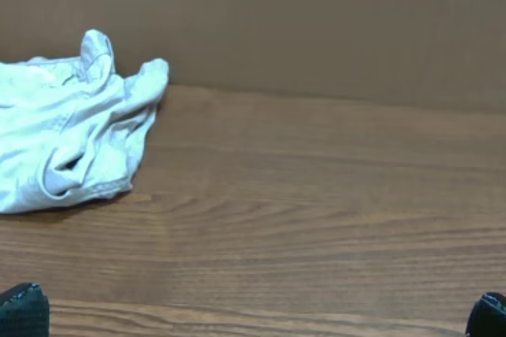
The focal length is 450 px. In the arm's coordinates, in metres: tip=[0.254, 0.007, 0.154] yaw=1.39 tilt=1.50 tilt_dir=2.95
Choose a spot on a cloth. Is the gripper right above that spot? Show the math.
Cloth: pixel (11, 137)
Going straight down, the gripper lands: below the picture
Gap right in the picture ≈ -0.207 m
Gap up in the picture ≈ 0.271 m
Picture right, in the arm's axes = (cos(yaw), sin(yaw)) = (cos(1.39), sin(1.39)) = (0.180, 0.984)
Picture up, in the arm's axes = (-sin(yaw), cos(yaw)) = (-0.984, 0.180)
Move = gap right × picture right + gap up × picture up = -0.207 × (0.180, 0.984) + 0.271 × (-0.984, 0.180) = (-0.304, -0.155) m
New position = tip + move = (0.254, 0.007) + (-0.304, -0.155) = (-0.050, -0.148) m
Distance to move = √((-0.304)² + (-0.155)²) = 0.341 m
Lined up (within 0.02 m)? 0.341 ≥ 0.02, so no
